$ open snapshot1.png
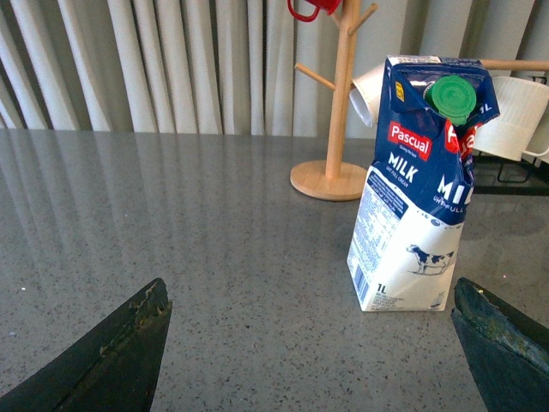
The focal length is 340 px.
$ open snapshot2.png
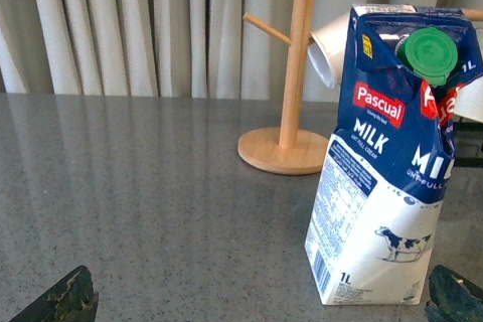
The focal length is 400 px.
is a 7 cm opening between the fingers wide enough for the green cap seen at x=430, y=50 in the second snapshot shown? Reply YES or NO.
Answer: YES
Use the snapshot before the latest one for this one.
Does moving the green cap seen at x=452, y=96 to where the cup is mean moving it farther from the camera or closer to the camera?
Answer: farther
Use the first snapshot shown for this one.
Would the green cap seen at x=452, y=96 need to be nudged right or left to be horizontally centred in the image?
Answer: left
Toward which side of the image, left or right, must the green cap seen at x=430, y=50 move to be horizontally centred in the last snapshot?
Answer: left
